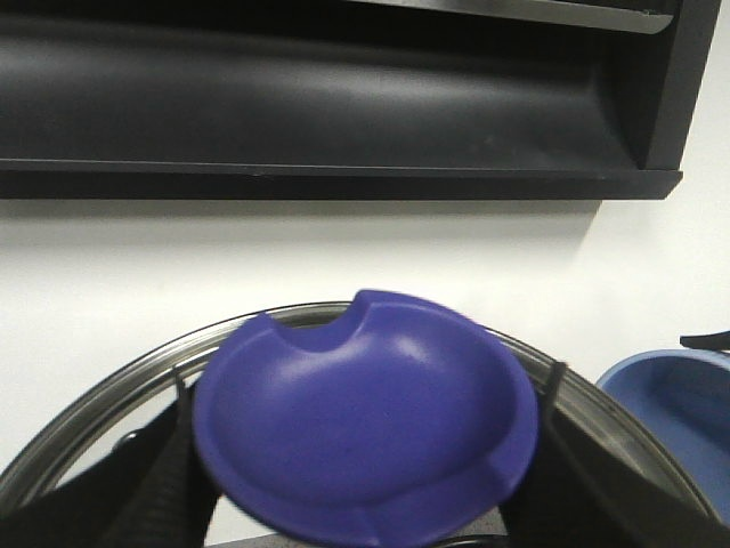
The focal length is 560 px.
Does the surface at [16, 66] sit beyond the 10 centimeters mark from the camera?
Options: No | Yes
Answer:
Yes
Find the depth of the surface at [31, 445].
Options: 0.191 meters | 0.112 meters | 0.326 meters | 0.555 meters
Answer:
0.191 meters
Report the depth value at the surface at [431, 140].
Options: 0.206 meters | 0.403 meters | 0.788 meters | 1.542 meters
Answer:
0.403 meters
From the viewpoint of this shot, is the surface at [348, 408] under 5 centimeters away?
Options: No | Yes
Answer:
No
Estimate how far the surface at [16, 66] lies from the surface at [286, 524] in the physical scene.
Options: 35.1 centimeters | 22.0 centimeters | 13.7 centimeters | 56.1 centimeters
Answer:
35.1 centimeters
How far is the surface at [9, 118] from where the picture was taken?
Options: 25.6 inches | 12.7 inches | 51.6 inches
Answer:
12.7 inches
